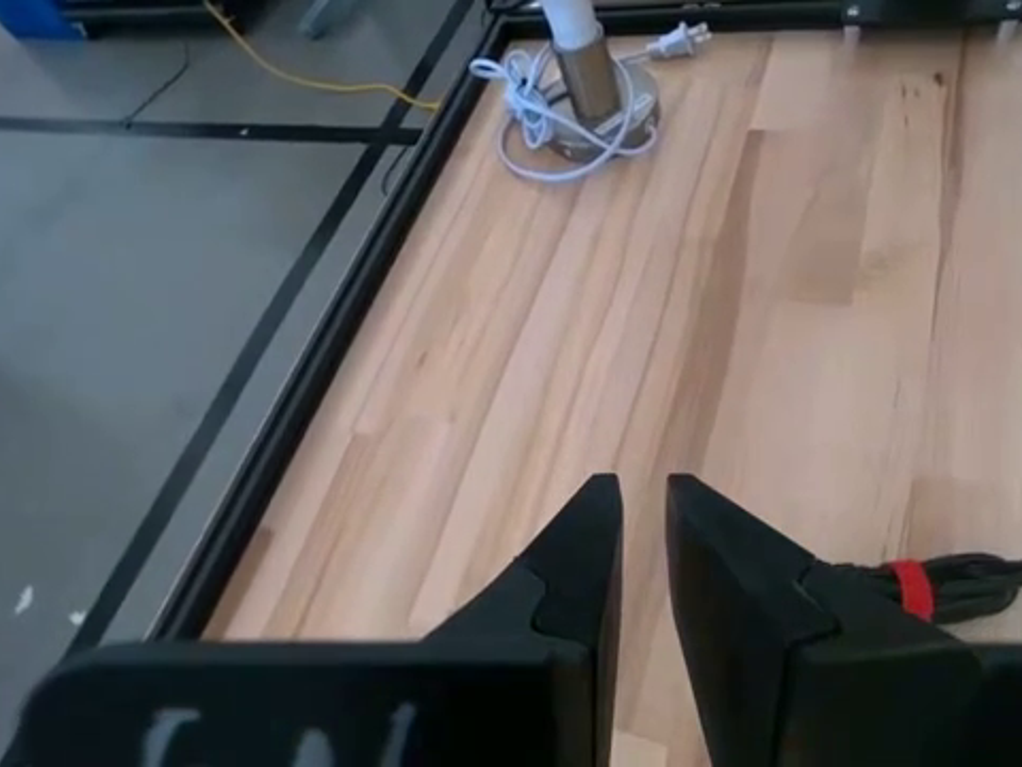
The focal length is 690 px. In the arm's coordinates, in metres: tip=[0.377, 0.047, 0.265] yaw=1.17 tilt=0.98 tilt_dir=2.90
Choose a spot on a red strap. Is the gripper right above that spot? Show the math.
Red strap: pixel (914, 586)
Going straight down, the gripper lands at: (740, 749)
Gap right in the image ≈ 0.087 m
Gap up in the image ≈ 0.057 m
Image right, in the arm's axes = (cos(yaw), sin(yaw)) = (cos(1.17), sin(1.17)) = (0.390, 0.921)
Image up, in the arm's axes = (-sin(yaw), cos(yaw)) = (-0.921, 0.390)
Move = gap right × image right + gap up × image up = 0.087 × (0.390, 0.921) + 0.057 × (-0.921, 0.390) = (-0.019, 0.102) m
New position = tip + move = (0.377, 0.047) + (-0.019, 0.102) = (0.358, 0.149) m
Length of the move = √((-0.019)² + 0.102²) = 0.104 m
Lined up (within 0.02 m)? 0.104 ≥ 0.02, so no
